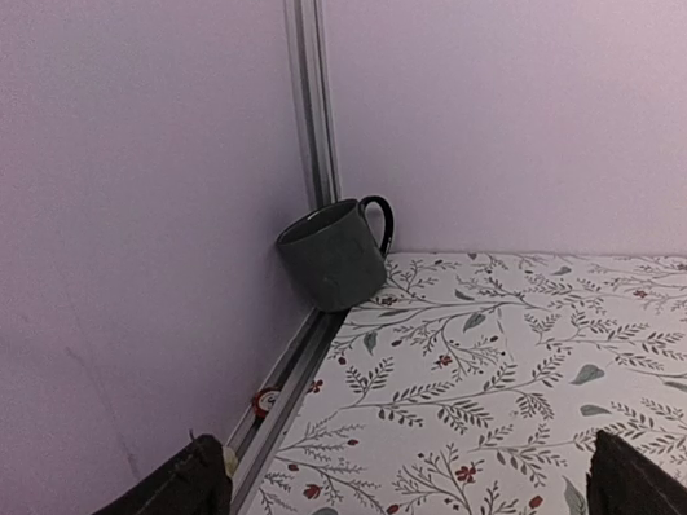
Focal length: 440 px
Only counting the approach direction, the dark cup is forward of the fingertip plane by 30.6 cm.
